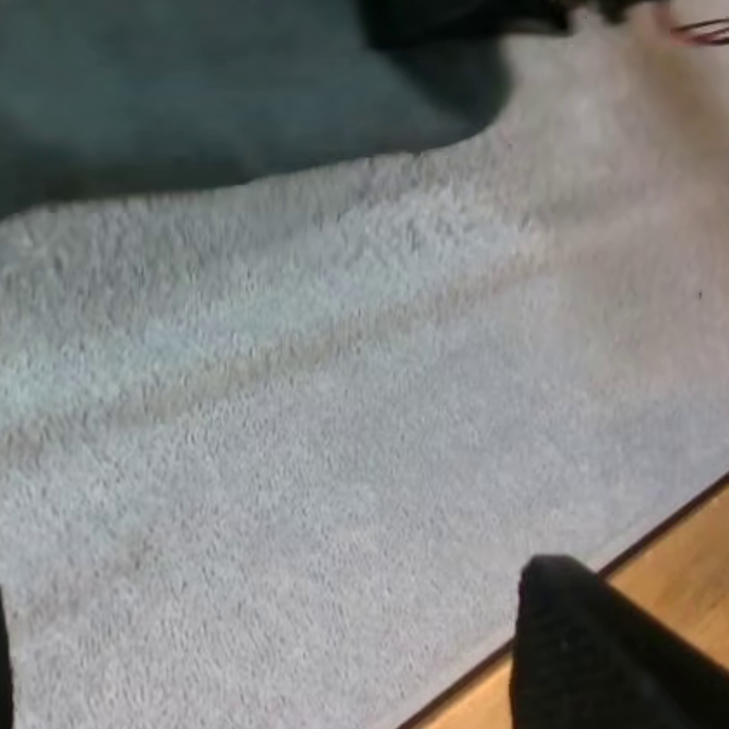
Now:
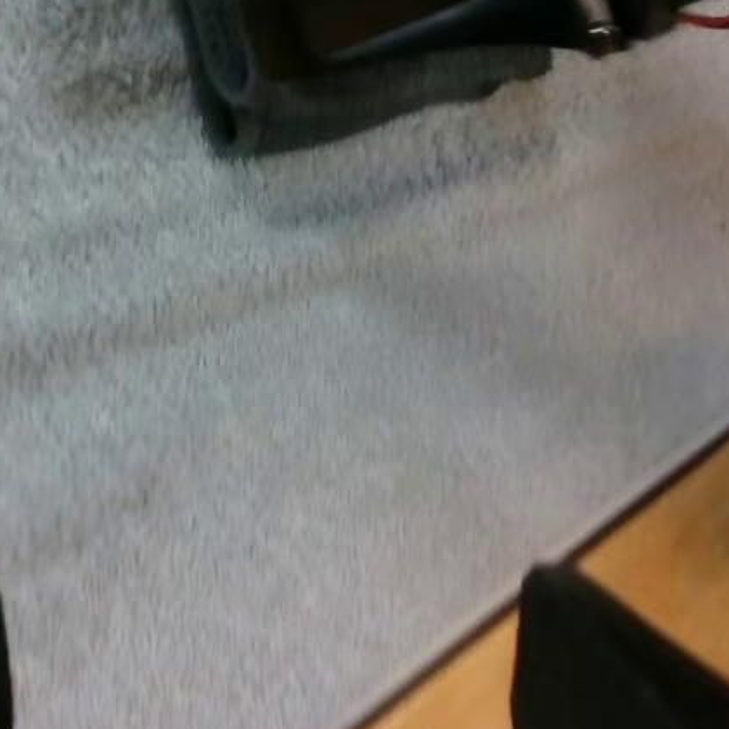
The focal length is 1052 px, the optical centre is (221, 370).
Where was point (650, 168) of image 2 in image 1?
[624, 240]
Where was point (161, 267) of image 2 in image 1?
[149, 351]
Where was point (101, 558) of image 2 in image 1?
[95, 621]
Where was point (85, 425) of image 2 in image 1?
[79, 498]
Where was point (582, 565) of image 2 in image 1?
hidden
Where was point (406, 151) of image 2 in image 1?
[382, 236]
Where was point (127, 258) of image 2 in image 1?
[116, 345]
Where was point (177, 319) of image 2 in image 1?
[164, 398]
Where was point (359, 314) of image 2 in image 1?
[339, 388]
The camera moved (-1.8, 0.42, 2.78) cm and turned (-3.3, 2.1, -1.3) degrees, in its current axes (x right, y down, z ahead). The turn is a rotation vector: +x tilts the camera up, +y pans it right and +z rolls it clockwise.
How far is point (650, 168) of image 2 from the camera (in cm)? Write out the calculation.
Match in image 1: (624, 240)
Lens distortion: small
Without the rotation = (624, 240) rotated by (3.3, -2.1, 1.3) degrees = (587, 189)
Disparity in x = 587 − 650 = -63 px
Pixels from centre = 587 − 221 = 366 px
Depth = (focal length × move right − pixels from centre × move ahead) ÷ disparity = (1052 × (-1.8) − 366 × 2.78) ÷ (-63) = (-1893.6 − 1017.48) ÷ (-63) = -2911.08 ÷ (-63) = 46.2 cm
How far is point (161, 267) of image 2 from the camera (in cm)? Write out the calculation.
Match in image 1: (149, 351)
Lens distortion: small
Without the rotation = (149, 351) rotated by (3.3, -2.1, 1.3) degrees = (111, 288)
Disparity in x = 111 − 161 = -50 px
Pixels from centre = 111 − 221 = -110 px
Depth = (focal length × move right − pixels from centre × move ahead) ÷ disparity = (1052 × (-1.8) − (-110) × 2.78) ÷ (-50) = (-1893.6 − (-305.8)) ÷ (-50) = -1587.8 ÷ (-50) = 31.8 cm
